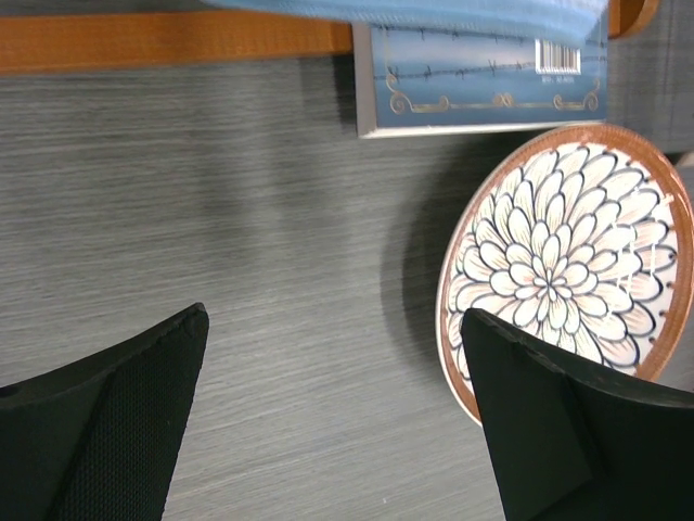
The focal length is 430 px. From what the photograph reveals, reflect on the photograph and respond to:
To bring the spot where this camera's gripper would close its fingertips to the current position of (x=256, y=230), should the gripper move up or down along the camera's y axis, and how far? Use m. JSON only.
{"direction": "up", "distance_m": 0.036}

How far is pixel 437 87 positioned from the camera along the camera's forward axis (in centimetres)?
20.5

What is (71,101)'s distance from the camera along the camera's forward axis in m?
0.198

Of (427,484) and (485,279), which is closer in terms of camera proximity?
(485,279)

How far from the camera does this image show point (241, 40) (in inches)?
7.77

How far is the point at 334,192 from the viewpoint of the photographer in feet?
0.803

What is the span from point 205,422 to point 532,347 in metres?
0.203

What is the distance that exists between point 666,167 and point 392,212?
7.20 inches

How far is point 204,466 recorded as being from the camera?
0.817 feet

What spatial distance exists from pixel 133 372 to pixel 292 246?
5.98 inches

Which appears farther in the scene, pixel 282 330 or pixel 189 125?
pixel 282 330

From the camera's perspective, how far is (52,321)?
0.212 meters

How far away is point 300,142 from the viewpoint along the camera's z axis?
23.4cm

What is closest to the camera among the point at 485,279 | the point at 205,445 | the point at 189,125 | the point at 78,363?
the point at 78,363

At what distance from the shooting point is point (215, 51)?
0.640 feet

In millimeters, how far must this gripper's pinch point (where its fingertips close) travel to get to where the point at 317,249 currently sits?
102

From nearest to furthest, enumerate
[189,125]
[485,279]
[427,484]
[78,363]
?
[78,363] < [189,125] < [485,279] < [427,484]

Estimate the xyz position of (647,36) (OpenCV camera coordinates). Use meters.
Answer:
(0.208, -0.157, 0.292)

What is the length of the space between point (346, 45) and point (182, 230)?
0.126 metres

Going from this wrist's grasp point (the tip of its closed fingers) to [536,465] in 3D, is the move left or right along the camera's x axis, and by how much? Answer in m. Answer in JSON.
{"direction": "right", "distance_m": 0.046}

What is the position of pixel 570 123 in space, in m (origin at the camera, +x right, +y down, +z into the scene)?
(0.125, -0.078, 0.237)

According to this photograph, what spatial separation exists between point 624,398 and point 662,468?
1.1 centimetres

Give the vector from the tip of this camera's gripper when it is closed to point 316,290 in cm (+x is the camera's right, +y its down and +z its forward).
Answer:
(-1.5, -0.2, 10.2)

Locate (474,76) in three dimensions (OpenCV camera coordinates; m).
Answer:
(0.063, -0.093, 0.211)

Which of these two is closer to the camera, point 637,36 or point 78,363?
point 78,363

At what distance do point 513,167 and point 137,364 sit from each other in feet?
0.725

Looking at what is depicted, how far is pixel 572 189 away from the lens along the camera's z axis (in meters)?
0.284
